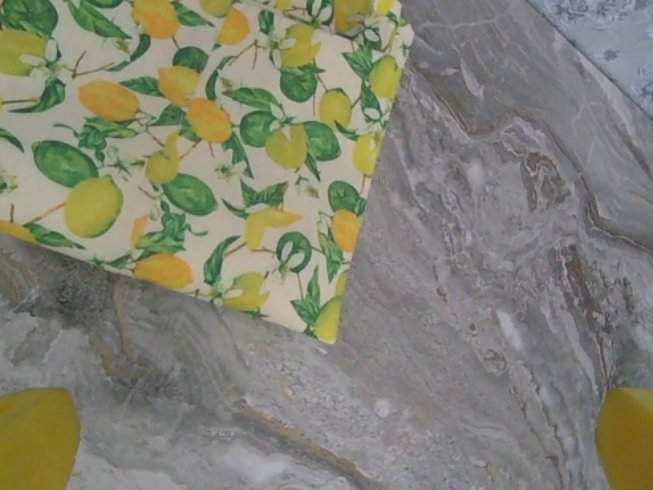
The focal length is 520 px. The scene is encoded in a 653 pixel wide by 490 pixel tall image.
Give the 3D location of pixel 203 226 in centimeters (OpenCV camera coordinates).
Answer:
(-5.3, -0.8, 22.4)

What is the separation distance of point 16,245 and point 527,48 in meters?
0.38

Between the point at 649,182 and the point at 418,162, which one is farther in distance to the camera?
the point at 649,182

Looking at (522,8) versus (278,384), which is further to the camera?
(522,8)

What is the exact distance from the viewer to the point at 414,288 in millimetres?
331

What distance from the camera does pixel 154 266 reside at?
21.6cm

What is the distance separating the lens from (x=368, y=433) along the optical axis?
1.004 ft

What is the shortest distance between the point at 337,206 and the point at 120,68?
11.9 centimetres

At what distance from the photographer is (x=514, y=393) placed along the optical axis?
0.36m

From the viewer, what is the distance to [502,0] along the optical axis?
15.72 inches

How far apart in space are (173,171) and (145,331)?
0.279ft

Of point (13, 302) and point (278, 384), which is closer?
point (13, 302)

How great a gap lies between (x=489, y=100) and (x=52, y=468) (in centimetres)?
36.6

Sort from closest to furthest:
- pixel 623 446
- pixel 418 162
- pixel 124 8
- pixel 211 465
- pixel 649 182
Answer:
pixel 623 446 → pixel 124 8 → pixel 211 465 → pixel 418 162 → pixel 649 182

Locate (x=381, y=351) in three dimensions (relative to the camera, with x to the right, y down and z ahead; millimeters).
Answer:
(33, 64, 316)

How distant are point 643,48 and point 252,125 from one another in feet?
1.16

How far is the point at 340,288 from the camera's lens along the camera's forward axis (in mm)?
266

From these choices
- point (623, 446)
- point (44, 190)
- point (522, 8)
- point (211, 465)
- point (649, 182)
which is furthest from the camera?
point (649, 182)

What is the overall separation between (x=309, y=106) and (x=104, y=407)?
17.6cm

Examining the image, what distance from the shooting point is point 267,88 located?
0.26m

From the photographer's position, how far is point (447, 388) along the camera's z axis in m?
0.34

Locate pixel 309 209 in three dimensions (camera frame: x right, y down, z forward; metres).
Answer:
(-0.008, -0.018, 0.256)

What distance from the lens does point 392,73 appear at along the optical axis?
0.922ft
